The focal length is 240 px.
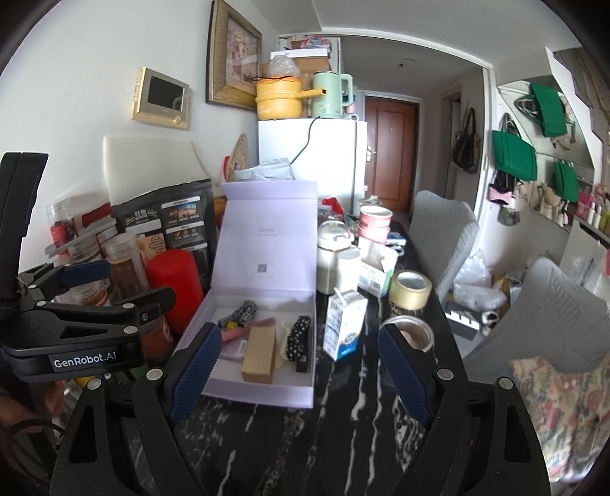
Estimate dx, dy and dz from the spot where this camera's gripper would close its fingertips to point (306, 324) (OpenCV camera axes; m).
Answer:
(0.011, 0.073, 0.267)

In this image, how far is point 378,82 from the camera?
97.92 inches

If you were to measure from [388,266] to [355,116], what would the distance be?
33.59 inches

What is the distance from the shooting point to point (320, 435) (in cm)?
26.1

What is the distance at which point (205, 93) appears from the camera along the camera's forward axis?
2.127 feet

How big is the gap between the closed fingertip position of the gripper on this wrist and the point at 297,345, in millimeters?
254

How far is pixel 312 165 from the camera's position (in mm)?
1014

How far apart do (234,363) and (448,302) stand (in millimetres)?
1606

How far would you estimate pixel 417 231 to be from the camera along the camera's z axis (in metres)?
0.85

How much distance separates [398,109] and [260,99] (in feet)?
10.51

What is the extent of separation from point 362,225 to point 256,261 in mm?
280

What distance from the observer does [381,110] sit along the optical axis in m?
3.05

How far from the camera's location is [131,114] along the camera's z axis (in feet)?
1.24

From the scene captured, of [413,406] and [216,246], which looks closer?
[413,406]

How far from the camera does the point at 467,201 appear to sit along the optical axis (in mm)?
1715

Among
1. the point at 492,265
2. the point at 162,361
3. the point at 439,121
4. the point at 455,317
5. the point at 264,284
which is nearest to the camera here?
the point at 162,361

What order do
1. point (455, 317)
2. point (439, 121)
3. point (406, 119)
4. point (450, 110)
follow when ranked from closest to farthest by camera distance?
point (455, 317)
point (450, 110)
point (439, 121)
point (406, 119)

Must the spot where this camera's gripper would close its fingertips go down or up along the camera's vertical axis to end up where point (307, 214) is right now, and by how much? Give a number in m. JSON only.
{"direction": "up", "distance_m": 0.141}

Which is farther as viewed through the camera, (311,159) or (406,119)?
(406,119)

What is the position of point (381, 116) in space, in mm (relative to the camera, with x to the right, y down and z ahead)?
(1318, -2322, 3095)

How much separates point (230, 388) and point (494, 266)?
2.34 m

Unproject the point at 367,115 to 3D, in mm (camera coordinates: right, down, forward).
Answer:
(1090, -2339, 3140)

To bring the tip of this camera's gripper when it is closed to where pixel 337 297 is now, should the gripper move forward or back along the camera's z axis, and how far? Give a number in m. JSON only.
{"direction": "forward", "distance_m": 0.224}

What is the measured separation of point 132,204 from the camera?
1.310 ft

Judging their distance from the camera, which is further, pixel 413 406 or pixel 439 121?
pixel 439 121

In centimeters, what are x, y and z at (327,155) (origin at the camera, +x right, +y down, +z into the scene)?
(12.6, -47.6, 98.8)

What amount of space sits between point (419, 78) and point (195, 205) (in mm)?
3019
